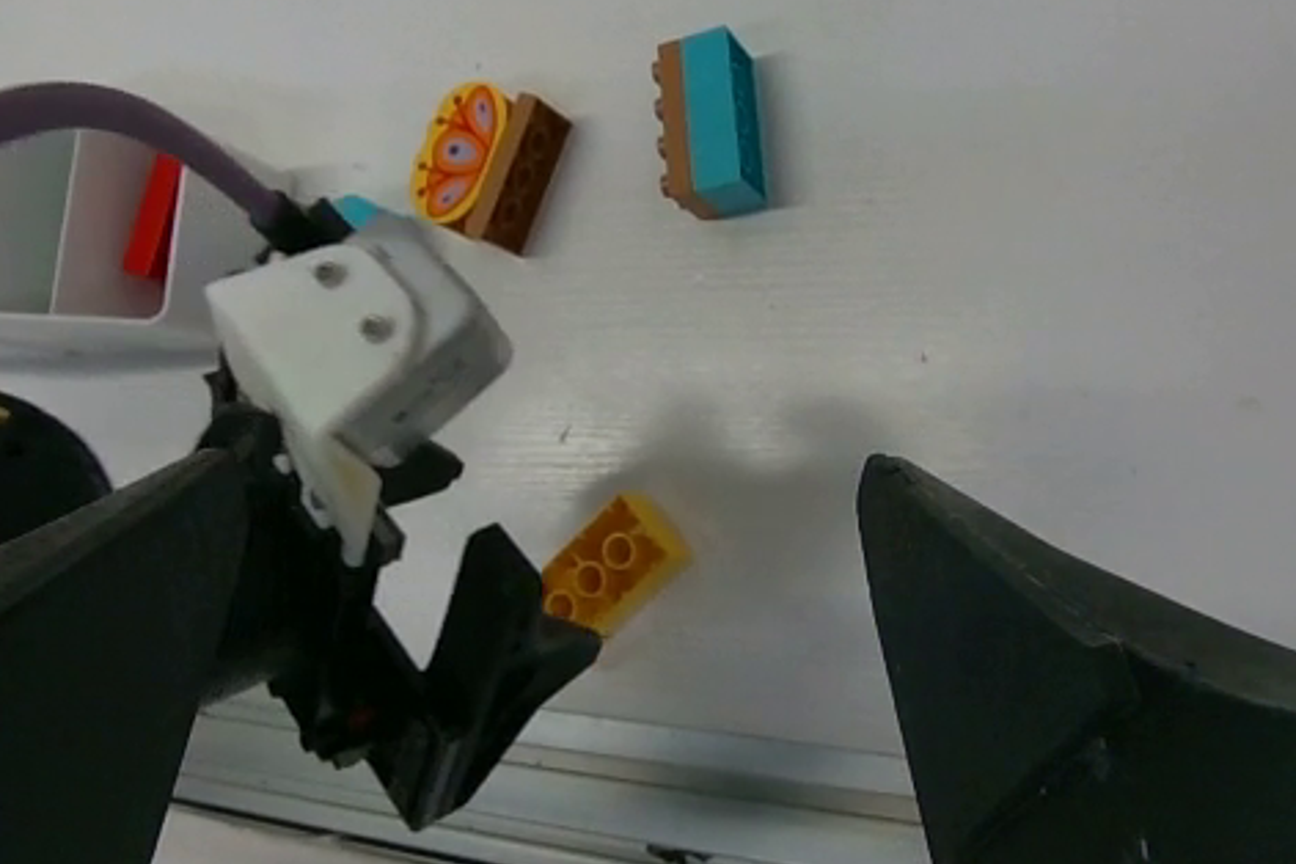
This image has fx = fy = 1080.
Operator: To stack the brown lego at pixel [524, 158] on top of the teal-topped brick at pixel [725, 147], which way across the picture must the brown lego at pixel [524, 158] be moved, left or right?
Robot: right
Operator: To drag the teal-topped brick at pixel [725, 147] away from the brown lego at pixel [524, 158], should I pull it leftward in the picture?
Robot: no
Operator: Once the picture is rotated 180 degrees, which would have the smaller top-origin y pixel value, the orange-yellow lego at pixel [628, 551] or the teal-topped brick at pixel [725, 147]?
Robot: the orange-yellow lego
